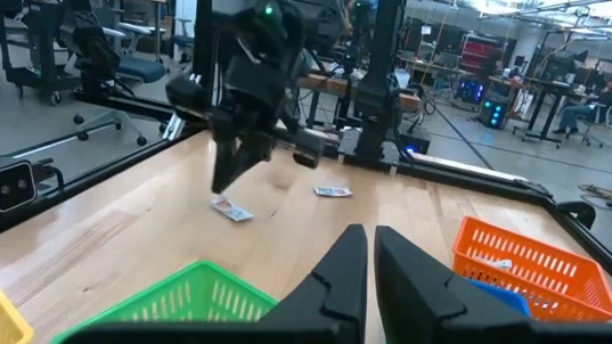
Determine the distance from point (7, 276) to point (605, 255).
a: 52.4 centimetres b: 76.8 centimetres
b

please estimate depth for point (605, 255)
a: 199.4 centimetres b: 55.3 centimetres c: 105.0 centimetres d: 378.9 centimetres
b

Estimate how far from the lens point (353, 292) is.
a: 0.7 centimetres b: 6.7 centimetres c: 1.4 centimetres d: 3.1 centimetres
b

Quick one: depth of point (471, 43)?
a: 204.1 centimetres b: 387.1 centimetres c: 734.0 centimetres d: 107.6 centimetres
b

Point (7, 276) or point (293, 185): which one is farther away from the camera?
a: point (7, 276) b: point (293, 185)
b

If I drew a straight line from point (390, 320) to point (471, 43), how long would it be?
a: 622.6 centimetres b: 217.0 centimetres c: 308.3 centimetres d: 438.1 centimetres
d

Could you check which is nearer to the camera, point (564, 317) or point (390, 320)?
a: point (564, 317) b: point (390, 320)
b

